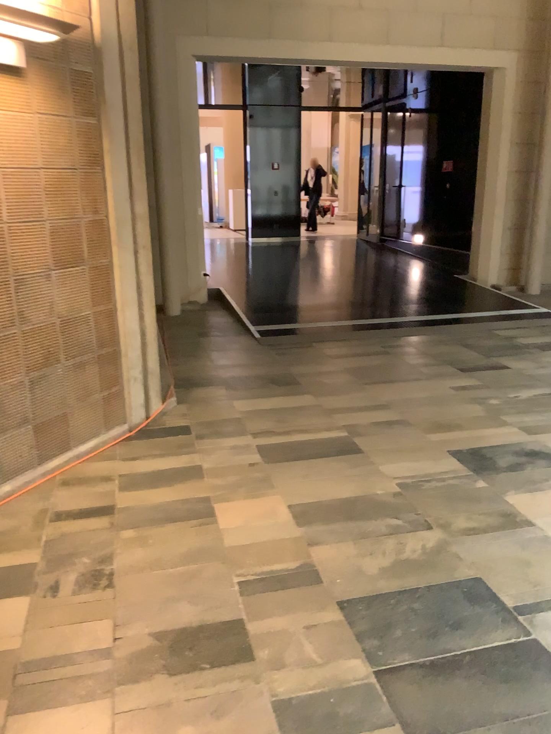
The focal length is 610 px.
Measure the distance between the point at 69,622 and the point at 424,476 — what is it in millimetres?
1882

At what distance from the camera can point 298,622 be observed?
2150mm

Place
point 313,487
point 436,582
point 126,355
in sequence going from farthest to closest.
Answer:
point 126,355 > point 313,487 > point 436,582

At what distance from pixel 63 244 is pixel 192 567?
1.79 metres

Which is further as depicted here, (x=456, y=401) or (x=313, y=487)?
(x=456, y=401)

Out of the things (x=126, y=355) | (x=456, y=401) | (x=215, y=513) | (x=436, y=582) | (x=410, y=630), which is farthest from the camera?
(x=456, y=401)

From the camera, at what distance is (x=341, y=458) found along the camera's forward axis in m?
3.45

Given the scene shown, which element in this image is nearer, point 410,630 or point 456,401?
point 410,630

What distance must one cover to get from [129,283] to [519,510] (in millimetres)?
2510

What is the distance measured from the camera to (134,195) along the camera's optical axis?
3.68m

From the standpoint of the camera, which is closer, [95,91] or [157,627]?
[157,627]

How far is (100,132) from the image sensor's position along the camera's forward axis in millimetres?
3371

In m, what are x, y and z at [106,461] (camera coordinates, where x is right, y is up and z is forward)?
(-0.95, -0.54, 3.42)

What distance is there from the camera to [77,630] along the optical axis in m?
2.13

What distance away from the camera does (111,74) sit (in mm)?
3334

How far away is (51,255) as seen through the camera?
311 cm

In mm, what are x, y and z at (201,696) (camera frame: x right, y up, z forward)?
(-228, -1002, 1843)

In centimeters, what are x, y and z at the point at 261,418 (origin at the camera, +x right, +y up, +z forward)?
(-10, -36, 404)

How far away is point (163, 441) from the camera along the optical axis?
145 inches

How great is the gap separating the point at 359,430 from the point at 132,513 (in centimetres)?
156

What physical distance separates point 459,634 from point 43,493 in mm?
2072

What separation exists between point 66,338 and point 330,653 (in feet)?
6.99

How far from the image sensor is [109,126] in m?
3.40
